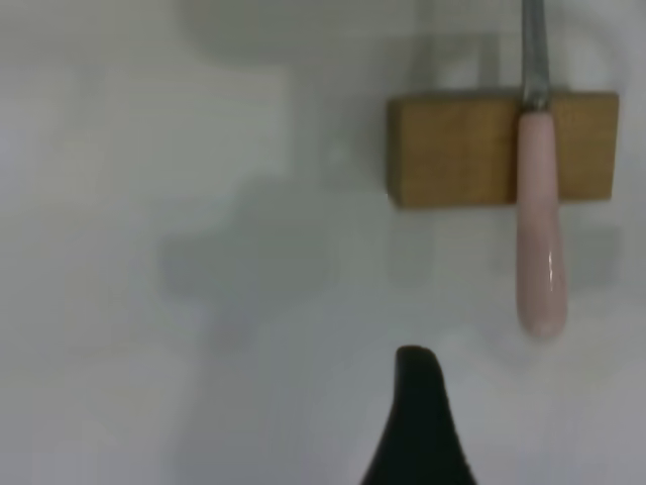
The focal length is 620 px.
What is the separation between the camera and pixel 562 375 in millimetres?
245

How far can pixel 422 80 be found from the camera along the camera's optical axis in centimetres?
21.5

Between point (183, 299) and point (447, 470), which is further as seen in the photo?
point (183, 299)

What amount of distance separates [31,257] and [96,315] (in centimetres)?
3.1

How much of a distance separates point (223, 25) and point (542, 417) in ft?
0.627

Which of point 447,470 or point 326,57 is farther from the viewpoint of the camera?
point 326,57

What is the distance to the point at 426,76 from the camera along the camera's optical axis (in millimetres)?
215

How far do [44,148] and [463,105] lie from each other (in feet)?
0.470

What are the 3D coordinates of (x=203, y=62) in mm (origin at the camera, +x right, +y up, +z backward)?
(-43, 64, -213)

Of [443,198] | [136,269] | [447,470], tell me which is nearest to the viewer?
[447,470]

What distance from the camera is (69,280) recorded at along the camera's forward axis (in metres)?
0.229

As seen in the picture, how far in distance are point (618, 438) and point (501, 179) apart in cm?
13.0

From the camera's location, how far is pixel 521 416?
9.78 inches

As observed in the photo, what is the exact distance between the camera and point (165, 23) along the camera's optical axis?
0.687 ft

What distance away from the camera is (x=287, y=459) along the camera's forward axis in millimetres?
250

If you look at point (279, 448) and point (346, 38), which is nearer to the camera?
point (346, 38)

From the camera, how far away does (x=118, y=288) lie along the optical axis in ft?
0.756

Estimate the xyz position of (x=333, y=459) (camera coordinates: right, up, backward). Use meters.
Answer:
(0.002, -0.085, -0.251)

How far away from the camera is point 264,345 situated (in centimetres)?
23.8

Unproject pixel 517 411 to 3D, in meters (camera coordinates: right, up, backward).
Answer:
(0.075, -0.065, -0.248)

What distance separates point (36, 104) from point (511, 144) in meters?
0.159

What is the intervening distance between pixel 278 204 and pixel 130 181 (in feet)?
0.173

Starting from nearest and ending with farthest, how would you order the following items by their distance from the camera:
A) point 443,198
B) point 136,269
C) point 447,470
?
1. point 447,470
2. point 443,198
3. point 136,269
